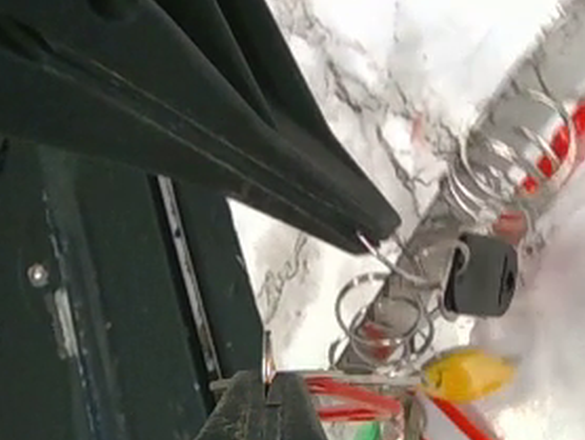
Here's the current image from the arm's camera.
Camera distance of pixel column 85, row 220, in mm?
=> ~411 mm
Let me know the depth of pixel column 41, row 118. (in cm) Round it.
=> ~16 cm
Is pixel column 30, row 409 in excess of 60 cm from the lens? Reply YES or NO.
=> NO
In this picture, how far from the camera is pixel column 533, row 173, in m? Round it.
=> ~0.19 m
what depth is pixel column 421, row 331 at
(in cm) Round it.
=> ~20 cm
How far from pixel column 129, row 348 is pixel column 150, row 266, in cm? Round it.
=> ~4 cm
